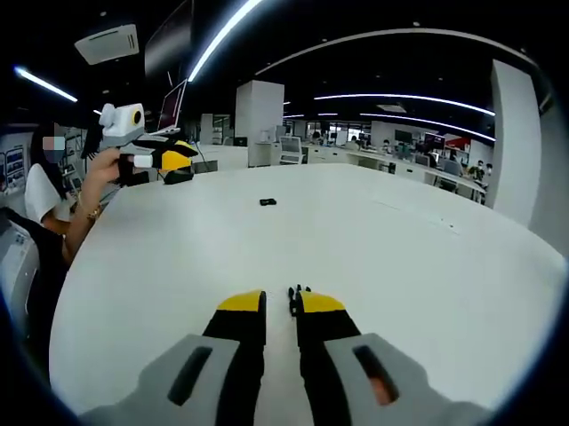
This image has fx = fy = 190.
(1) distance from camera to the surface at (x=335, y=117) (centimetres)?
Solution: It's roughly 512.6 cm from the lens.
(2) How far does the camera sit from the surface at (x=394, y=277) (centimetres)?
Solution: 17.0 cm from the camera.
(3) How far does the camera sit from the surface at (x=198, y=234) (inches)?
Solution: The surface at (x=198, y=234) sits about 9.4 in away.
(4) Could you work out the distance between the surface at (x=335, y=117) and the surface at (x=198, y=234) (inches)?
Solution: About 235.8 in, straight-line.
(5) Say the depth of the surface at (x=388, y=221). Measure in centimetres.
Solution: I'd say 30.4 cm.
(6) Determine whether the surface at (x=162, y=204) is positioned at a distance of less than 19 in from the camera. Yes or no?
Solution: Yes
